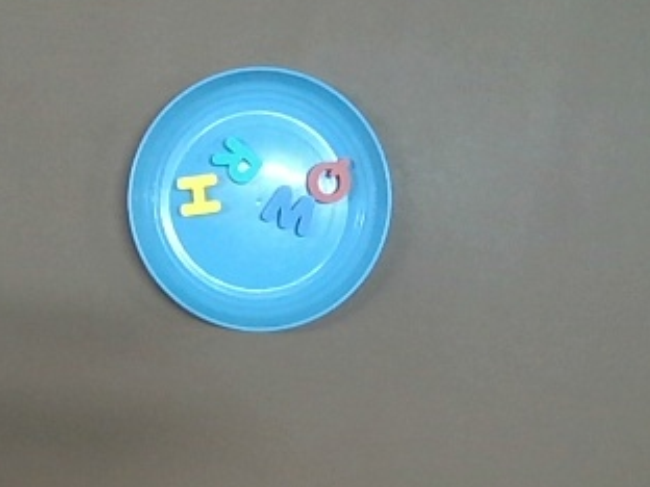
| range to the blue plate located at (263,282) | 24.8 inches. |
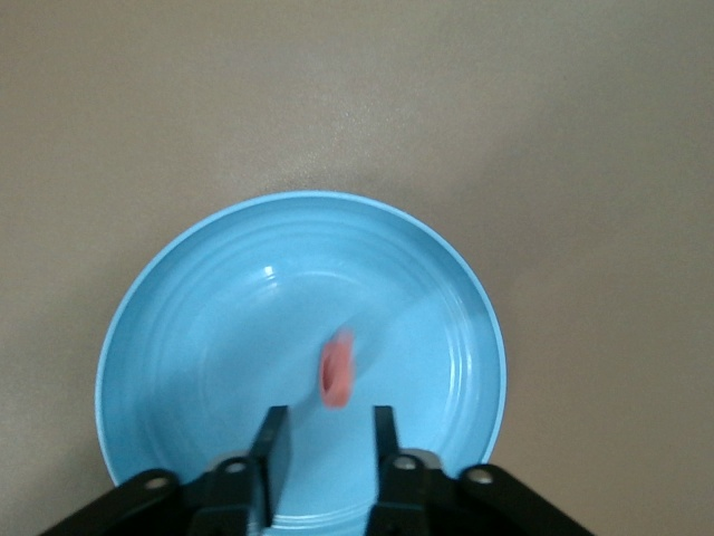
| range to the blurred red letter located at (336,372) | 9.0 inches. |
